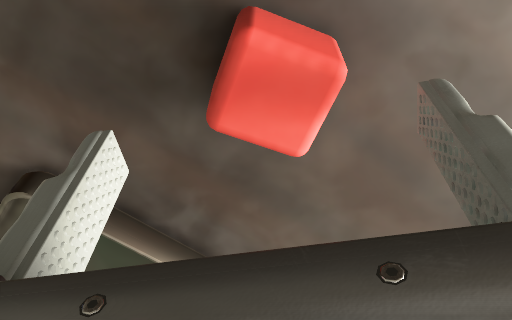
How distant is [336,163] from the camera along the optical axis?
227 mm

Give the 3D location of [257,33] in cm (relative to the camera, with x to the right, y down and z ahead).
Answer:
(0.1, -4.4, 15.5)

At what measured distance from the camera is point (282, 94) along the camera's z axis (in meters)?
0.165

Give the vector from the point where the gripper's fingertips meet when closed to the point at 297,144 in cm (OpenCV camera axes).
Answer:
(1.4, 0.5, 1.2)

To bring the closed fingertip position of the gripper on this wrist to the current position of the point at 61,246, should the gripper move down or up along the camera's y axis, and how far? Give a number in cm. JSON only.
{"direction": "down", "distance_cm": 3.5}

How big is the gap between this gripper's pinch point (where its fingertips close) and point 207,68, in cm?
5.3

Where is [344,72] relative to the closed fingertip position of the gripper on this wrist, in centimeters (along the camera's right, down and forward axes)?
(3.0, -2.1, -0.3)

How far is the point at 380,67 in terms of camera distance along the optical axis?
0.198 metres

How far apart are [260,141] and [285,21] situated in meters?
0.049

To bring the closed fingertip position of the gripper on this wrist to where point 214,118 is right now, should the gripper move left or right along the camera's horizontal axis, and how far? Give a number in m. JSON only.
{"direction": "left", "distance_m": 0.019}

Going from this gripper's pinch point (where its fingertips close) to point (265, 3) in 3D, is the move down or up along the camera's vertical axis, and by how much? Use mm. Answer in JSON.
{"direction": "up", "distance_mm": 54}

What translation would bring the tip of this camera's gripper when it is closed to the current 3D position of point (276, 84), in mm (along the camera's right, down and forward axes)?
(5, -16, -2)

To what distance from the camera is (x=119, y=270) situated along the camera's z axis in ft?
0.269

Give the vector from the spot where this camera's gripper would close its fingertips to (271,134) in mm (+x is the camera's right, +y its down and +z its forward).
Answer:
(3, 1, 10)

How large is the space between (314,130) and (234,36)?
0.048 meters

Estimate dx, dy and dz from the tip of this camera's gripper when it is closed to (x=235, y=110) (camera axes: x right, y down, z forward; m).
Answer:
(-0.011, -0.008, 0.004)

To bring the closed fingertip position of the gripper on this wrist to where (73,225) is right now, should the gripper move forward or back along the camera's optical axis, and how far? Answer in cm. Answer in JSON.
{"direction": "back", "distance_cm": 3.6}

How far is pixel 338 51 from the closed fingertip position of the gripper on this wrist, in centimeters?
4.3

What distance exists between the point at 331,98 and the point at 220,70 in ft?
0.145

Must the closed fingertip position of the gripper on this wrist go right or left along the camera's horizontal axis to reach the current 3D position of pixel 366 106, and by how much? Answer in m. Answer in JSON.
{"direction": "right", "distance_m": 0.050}
